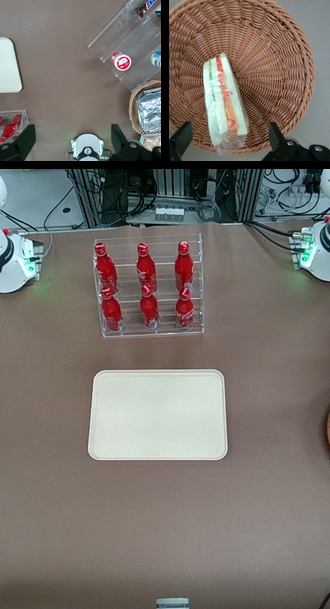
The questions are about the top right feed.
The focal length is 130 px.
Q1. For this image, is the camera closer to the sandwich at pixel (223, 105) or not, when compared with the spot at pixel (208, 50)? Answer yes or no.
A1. yes

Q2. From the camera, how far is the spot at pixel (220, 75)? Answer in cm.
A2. around 20.8 centimeters

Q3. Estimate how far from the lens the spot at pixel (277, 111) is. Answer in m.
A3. around 0.266 meters

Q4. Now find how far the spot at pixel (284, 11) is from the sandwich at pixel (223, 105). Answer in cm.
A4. around 16.8 centimeters

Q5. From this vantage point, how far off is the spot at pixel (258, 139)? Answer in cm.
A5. around 25.4 centimeters

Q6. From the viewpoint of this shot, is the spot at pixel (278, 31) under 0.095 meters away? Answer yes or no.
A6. no

